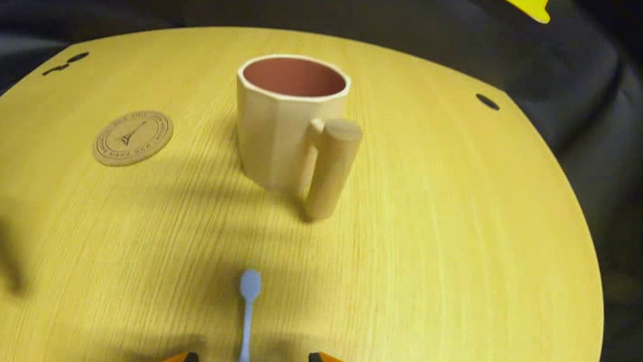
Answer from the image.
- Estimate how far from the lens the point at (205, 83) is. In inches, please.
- 13.7 in
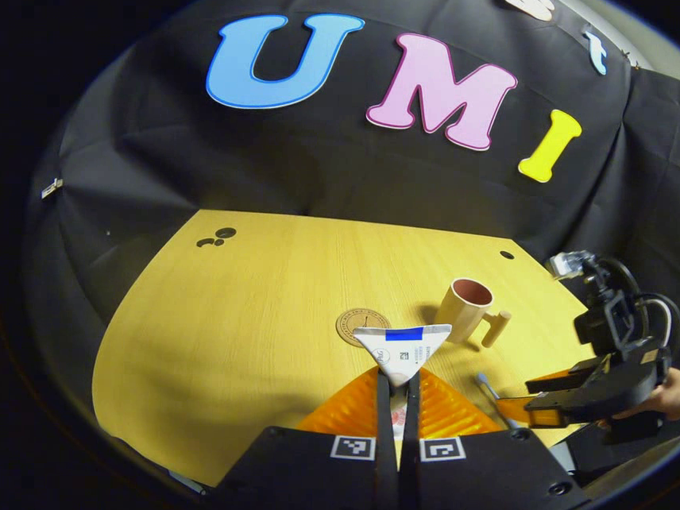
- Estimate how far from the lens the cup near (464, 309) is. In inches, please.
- 13.5 in
